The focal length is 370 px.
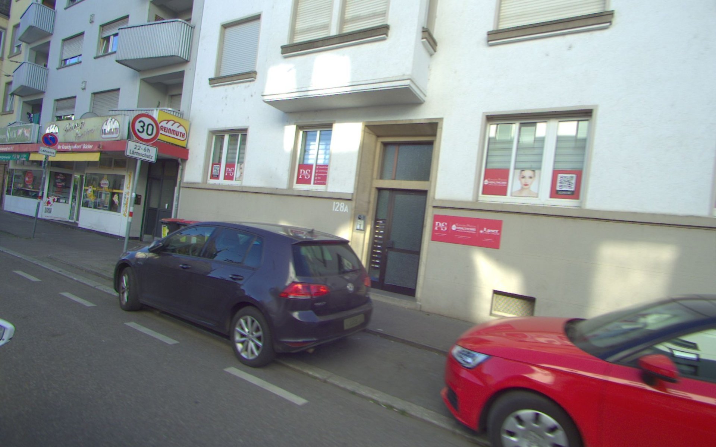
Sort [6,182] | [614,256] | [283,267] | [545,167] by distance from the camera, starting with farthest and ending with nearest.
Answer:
1. [6,182]
2. [545,167]
3. [614,256]
4. [283,267]

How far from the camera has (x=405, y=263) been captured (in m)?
8.15

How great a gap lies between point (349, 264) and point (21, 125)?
2085 cm

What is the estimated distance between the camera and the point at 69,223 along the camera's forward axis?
1732cm

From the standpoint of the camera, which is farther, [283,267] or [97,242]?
[97,242]

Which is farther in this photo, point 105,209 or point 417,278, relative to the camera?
point 105,209

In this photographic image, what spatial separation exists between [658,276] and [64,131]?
18092 millimetres

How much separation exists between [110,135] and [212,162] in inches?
147

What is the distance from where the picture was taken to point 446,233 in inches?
281

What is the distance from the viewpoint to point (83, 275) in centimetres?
737

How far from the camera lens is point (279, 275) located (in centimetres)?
383

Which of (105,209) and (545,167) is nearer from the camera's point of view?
(545,167)

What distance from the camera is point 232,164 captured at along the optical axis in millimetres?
11466

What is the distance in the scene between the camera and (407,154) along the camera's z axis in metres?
8.39

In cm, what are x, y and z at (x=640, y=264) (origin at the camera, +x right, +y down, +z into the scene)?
(425, 45, 557)

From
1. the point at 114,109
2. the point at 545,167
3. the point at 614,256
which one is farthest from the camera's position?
the point at 114,109

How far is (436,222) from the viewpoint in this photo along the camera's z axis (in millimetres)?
7253

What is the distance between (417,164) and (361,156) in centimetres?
126

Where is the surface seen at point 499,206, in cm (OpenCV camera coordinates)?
(252, -46, 660)

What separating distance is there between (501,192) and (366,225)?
303 centimetres

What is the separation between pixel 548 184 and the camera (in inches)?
256

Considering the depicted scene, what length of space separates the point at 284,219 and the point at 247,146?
2543 mm

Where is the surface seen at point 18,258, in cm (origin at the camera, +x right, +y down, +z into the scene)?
(-779, 55, 840)
